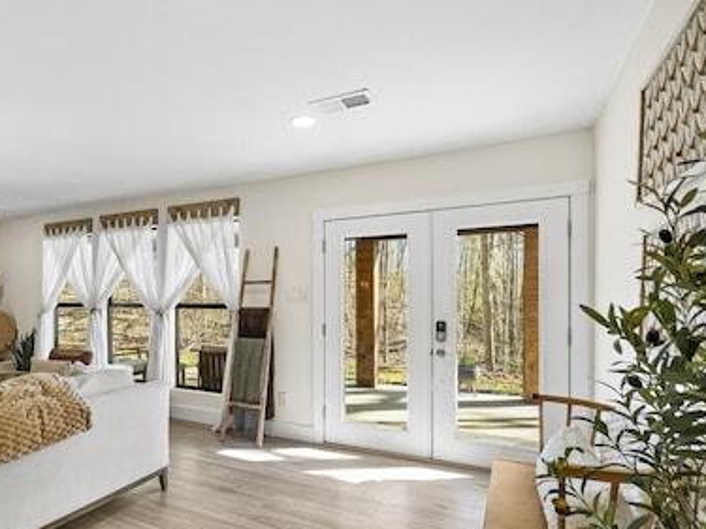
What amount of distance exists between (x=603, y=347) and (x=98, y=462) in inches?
122

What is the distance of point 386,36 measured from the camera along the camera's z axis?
7.64 ft

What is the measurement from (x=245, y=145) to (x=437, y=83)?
147cm

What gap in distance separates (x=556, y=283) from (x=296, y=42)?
246 cm

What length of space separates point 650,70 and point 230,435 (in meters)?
3.93

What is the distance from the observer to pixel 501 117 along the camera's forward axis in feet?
11.1

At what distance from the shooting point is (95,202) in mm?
5078

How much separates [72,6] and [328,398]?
3.35 metres

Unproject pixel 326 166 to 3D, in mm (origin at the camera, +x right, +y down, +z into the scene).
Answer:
(-280, -839, 4228)

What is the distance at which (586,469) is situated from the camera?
1417mm

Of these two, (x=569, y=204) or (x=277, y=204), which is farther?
(x=277, y=204)

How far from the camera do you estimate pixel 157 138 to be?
10.8ft

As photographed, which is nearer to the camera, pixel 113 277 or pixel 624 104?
pixel 624 104

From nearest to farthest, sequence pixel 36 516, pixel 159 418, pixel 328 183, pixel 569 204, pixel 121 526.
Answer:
1. pixel 36 516
2. pixel 121 526
3. pixel 159 418
4. pixel 569 204
5. pixel 328 183

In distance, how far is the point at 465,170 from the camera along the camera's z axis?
12.9 feet

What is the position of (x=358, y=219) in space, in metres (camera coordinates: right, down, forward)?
(0.00, -0.37, 4.16)

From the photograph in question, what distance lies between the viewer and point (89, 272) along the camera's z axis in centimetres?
516

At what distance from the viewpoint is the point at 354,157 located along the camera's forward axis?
13.2 ft

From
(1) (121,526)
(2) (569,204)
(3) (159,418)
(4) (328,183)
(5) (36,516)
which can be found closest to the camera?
(5) (36,516)

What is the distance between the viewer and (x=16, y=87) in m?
2.41

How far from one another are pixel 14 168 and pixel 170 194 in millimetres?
1502

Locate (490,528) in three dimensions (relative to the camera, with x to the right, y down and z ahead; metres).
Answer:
(0.46, 0.92, 1.65)

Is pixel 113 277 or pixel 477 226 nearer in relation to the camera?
pixel 477 226
